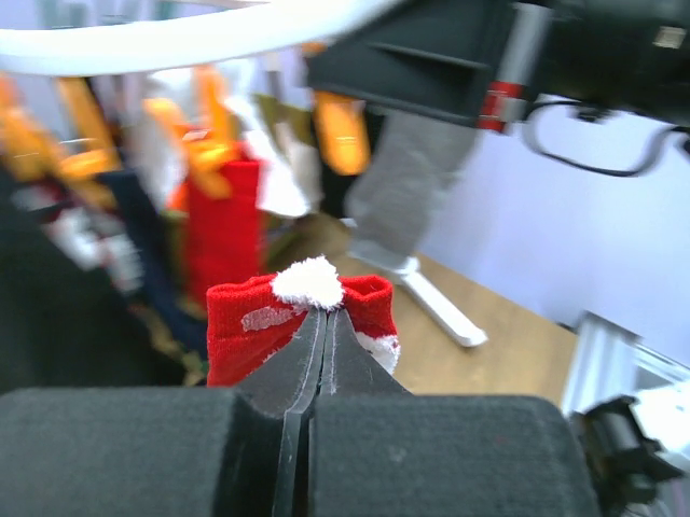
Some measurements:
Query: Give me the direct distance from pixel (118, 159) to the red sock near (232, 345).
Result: 11.9 cm
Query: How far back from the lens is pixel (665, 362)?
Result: 68.1 cm
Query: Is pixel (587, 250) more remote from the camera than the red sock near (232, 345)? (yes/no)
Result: yes
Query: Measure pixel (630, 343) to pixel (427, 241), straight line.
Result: 38.3 cm
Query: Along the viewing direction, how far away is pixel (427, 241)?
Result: 81.8 cm
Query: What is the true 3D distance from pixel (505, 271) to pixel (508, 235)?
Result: 7.5 cm
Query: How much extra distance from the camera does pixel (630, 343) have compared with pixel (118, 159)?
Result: 50.0 cm
